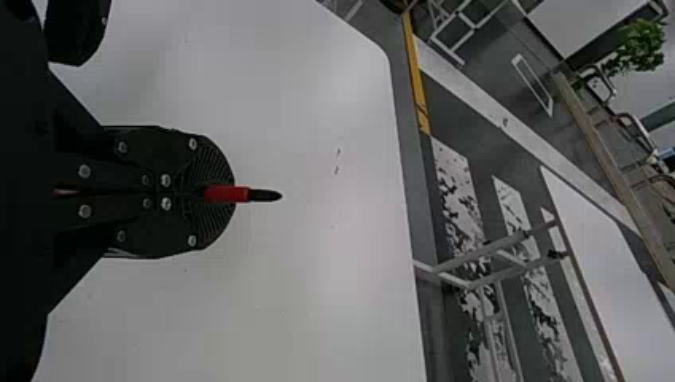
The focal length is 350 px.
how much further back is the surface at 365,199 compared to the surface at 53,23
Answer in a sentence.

Along the optical axis, the surface at 365,199 lies beyond the surface at 53,23 by 10.6 inches.

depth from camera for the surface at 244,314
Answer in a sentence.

From the look of it, the surface at 244,314 is 12.9 inches from the camera.

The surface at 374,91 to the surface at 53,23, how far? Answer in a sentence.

The surface at 374,91 and the surface at 53,23 sit about 20.9 inches from each other.

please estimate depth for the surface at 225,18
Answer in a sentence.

The surface at 225,18 appears at a camera distance of 20.6 inches.

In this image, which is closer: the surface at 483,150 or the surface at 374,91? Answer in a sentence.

In this photo, of the surface at 483,150 and the surface at 374,91, the one closer to the camera is the surface at 374,91.

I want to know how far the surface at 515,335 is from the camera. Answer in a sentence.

The distance from the camera to the surface at 515,335 is 75.1 inches.

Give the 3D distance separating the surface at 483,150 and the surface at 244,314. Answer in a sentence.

The distance of the surface at 483,150 from the surface at 244,314 is about 114.3 inches.

